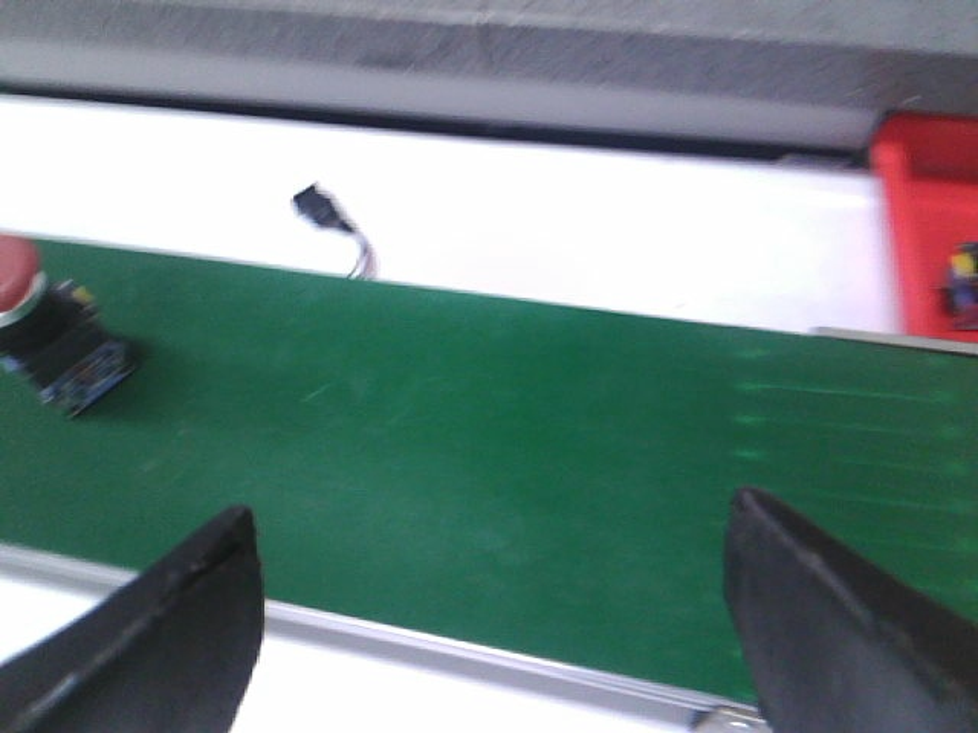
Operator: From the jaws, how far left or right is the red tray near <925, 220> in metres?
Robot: right by 0.242 m
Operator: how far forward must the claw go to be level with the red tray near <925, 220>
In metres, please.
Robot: 0.314 m
